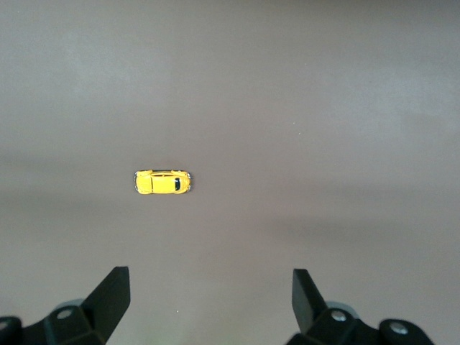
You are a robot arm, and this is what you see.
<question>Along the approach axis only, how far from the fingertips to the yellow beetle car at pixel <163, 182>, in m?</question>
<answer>Roughly 0.372 meters</answer>
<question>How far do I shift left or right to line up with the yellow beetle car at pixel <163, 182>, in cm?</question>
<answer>Left 11.6 centimeters</answer>
